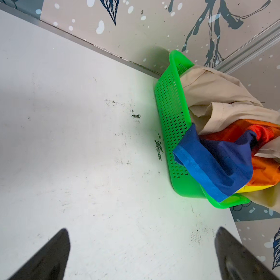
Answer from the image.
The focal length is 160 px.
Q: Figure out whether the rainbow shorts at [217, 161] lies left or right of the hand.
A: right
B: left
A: A: right
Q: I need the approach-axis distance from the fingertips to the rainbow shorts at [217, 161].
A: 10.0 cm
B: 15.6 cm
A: B: 15.6 cm
